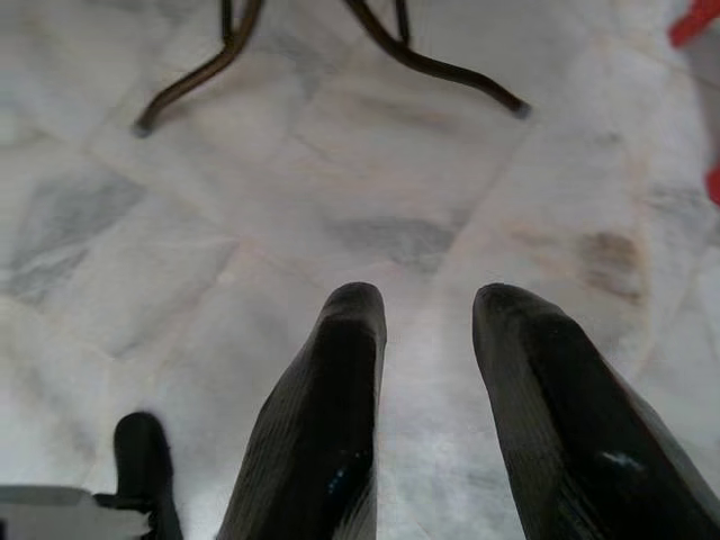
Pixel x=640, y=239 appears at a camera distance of 710 millimetres.
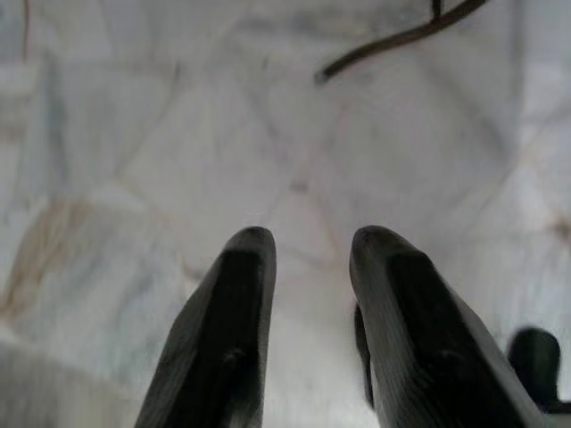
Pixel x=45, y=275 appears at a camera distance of 801 millimetres.
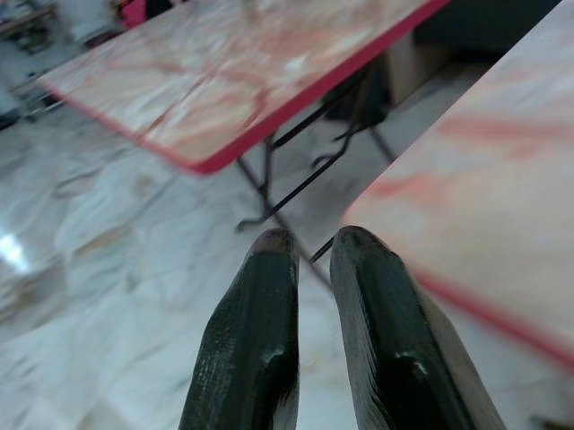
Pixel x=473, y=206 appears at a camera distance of 196 millimetres.
